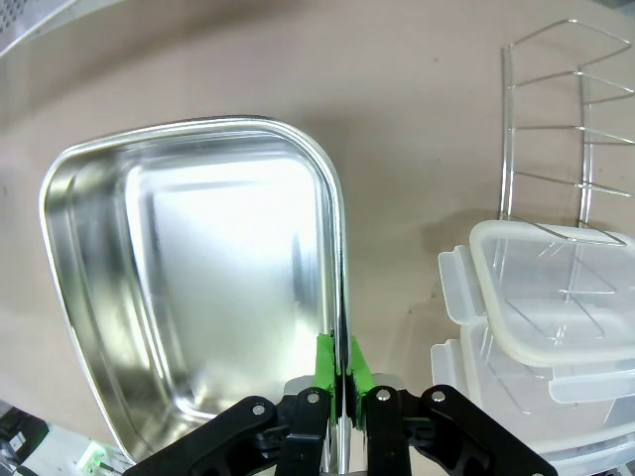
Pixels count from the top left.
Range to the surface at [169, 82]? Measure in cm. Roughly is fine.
30 centimetres
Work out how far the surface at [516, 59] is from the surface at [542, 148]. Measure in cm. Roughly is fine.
8 centimetres
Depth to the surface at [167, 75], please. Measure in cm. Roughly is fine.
30 centimetres
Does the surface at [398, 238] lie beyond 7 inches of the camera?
Yes
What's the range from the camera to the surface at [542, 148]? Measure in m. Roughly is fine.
0.25 metres
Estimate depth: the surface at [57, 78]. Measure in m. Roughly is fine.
0.33 metres
